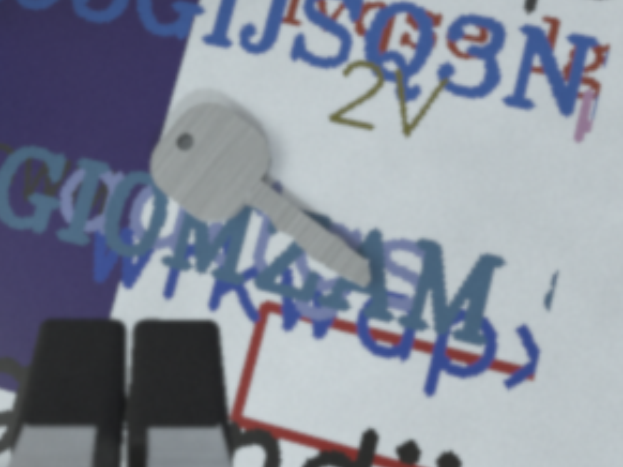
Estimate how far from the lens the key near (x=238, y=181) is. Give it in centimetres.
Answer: 27.1
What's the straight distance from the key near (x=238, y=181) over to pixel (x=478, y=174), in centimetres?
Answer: 5.1
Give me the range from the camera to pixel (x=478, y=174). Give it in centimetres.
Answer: 27.0
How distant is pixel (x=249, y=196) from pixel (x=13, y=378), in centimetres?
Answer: 6.6
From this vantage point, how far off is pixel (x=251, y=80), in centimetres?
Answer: 27.9
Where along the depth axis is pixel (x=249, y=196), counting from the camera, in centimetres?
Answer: 27.1
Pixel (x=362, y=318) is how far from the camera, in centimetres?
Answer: 26.7
